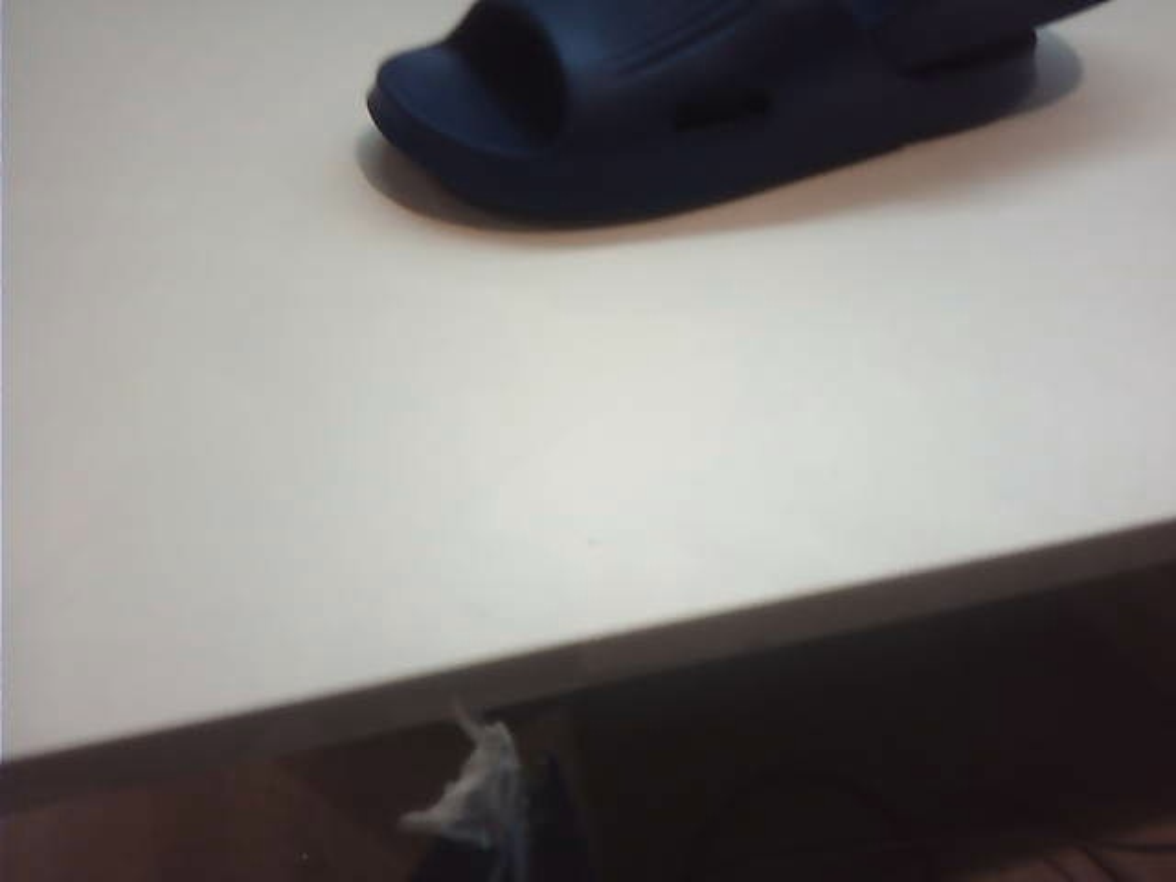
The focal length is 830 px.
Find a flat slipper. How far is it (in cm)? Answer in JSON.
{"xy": [701, 92], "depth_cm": 28.4}
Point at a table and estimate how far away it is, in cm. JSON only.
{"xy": [552, 421], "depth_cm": 22.7}
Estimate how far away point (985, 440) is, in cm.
22.5
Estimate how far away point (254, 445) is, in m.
0.219
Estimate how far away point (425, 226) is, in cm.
28.8
